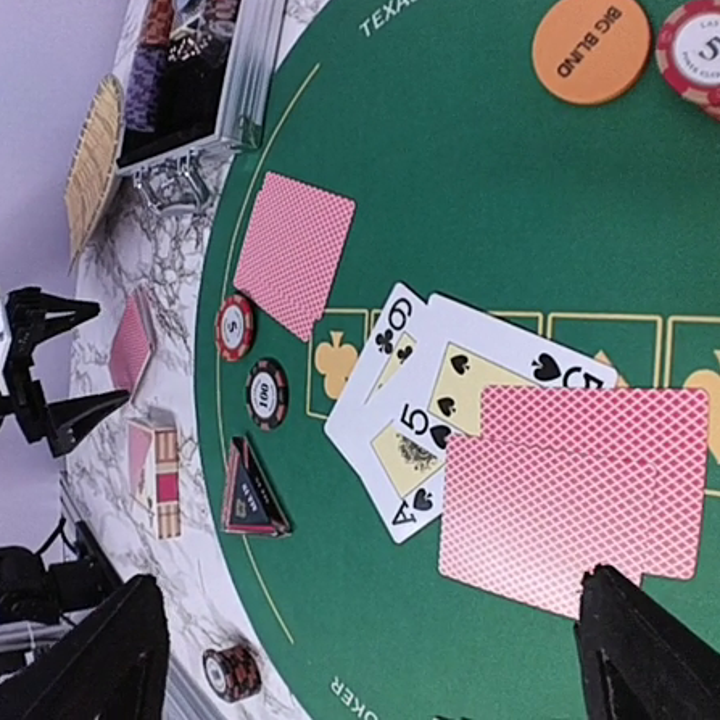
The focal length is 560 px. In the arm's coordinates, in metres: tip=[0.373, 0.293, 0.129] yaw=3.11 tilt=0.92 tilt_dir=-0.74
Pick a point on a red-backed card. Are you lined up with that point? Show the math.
Red-backed card: pixel (533, 514)
Spot straight below the gripper: (605, 498)
Error right in the picture: about -0.029 m
Error up in the picture: about -0.009 m
Picture right, in the arm's axes = (cos(yaw), sin(yaw)) = (cos(3.11), sin(3.11)) = (-1.000, 0.032)
Picture up, in the arm's axes = (-sin(yaw), cos(yaw)) = (-0.032, -1.000)
Move = error right * picture right + error up * picture up = -0.029 * (-1.000, 0.032) + (-0.009) * (-0.032, -1.000) = (0.029, 0.008) m
Goal = tip + move = (0.373, 0.293) + (0.029, 0.008) = (0.402, 0.301) m
Distance to move = sqrt(0.029^2 + 0.008^2) = 0.030 m
Lined up (within 0.02 m)? 0.030 >= 0.02, so no
